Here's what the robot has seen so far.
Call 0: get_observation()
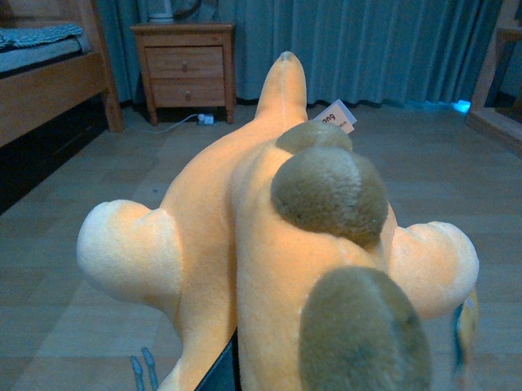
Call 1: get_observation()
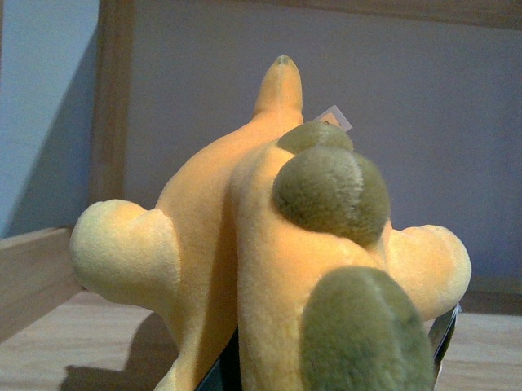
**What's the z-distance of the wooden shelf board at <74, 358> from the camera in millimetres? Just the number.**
235

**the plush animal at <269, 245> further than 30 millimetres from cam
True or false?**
True

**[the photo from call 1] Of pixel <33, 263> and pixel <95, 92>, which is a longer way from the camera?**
pixel <95, 92>

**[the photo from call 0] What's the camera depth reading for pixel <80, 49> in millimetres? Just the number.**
1415

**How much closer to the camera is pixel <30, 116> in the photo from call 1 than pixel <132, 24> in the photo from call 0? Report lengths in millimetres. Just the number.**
1221

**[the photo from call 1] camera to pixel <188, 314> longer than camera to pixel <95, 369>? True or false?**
False

